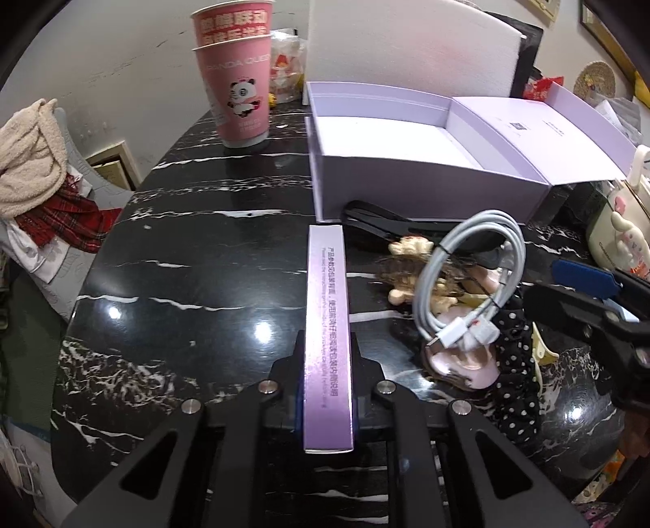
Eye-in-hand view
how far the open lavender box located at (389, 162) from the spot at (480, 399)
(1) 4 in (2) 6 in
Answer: 2
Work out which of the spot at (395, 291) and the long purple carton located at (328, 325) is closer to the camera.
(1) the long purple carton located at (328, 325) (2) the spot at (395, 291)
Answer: 1
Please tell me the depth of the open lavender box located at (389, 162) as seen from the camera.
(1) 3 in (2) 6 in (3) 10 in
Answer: 2
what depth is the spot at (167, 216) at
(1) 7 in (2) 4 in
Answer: 1
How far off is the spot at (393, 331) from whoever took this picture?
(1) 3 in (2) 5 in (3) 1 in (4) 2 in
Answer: 2
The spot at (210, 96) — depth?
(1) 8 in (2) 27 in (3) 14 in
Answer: 1
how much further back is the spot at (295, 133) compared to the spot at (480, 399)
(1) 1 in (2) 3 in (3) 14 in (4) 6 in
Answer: 4
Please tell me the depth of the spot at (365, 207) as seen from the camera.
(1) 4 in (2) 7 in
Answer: 2
